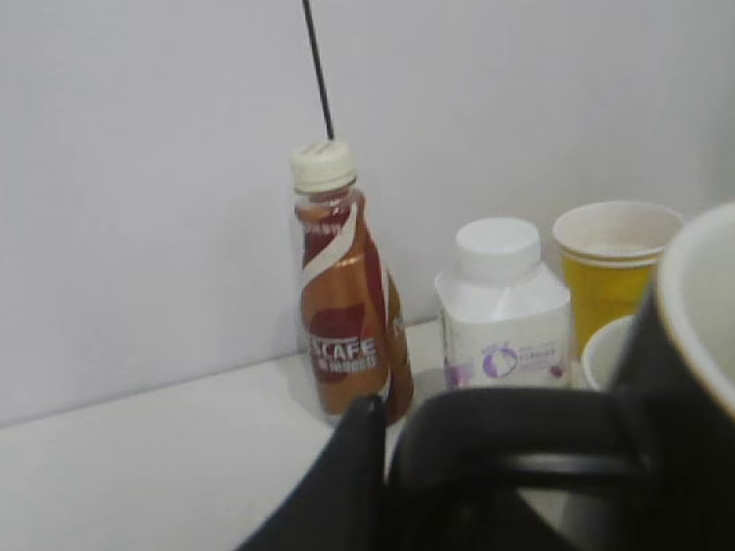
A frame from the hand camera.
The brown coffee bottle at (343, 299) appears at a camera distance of 34.5 cm.
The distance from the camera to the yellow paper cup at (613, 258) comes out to 35.0 cm.
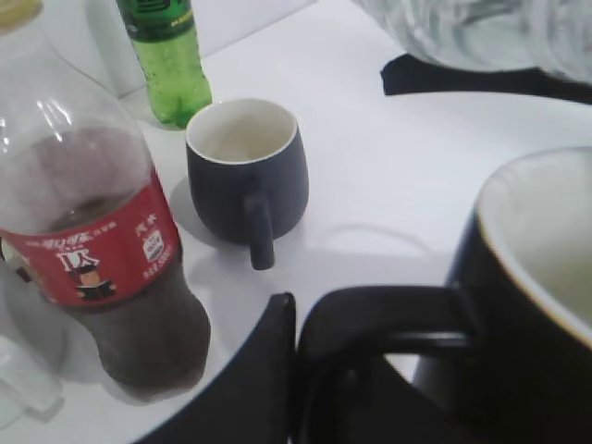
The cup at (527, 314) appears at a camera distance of 6.6 cm.
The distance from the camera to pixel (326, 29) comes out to 59.8 cm.
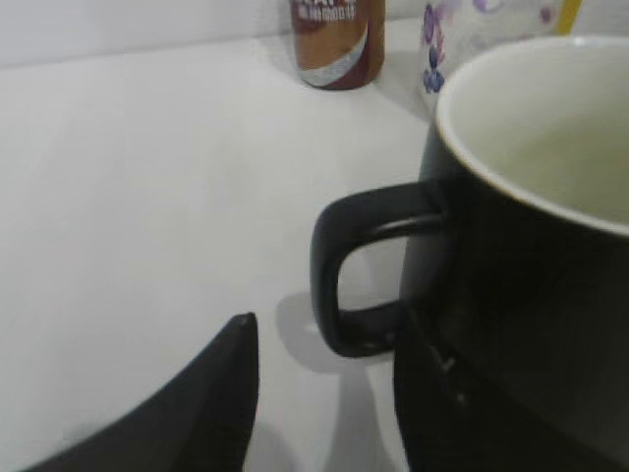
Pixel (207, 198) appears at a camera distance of 22.9 cm.
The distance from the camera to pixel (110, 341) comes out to 17.0 cm.
